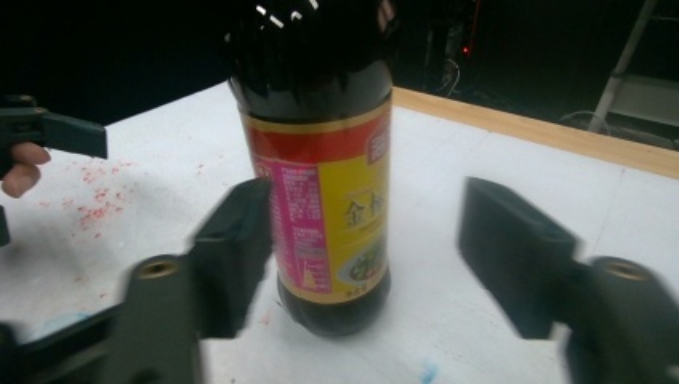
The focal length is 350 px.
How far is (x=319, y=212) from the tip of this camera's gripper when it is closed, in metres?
0.03

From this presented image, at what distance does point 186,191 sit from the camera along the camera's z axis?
314 millimetres

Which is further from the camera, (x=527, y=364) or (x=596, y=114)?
(x=596, y=114)

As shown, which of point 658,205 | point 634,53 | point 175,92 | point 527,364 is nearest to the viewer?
point 527,364

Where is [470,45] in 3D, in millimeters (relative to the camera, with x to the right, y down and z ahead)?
(681, -760, 1802)

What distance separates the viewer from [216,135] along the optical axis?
0.40 meters

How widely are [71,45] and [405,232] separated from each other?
2.359ft

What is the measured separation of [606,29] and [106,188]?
5.258 feet

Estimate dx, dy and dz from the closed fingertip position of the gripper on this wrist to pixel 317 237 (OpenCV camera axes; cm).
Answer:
(-1.8, 1.3, 3.3)

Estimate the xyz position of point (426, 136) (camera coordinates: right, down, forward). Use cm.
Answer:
(9.4, -5.9, 37.2)

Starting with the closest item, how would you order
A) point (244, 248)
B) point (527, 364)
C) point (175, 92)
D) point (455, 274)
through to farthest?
point (244, 248)
point (527, 364)
point (455, 274)
point (175, 92)

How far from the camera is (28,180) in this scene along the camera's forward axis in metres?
0.22

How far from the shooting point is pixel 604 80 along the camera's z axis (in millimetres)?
1317

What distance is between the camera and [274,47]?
0.10 m

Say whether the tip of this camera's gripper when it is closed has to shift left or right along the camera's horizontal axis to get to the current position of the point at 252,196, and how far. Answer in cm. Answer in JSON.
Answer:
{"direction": "left", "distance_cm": 3.1}

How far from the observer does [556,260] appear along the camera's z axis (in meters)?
0.07

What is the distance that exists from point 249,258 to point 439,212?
220 millimetres

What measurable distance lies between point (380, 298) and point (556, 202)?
7.21 inches

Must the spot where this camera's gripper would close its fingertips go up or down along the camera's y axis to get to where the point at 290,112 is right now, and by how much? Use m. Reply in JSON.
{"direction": "up", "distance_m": 0.033}

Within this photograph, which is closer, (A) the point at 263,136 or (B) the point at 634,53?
(A) the point at 263,136

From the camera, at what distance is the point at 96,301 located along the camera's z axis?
0.725 feet

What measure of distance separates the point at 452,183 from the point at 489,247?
0.22 meters

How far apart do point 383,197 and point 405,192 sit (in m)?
0.15

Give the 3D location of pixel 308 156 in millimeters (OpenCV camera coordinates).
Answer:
(-11, -13, 123)

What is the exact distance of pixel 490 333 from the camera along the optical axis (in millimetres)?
191

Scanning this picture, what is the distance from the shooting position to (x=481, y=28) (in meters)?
1.71

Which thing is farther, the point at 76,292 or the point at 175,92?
the point at 175,92
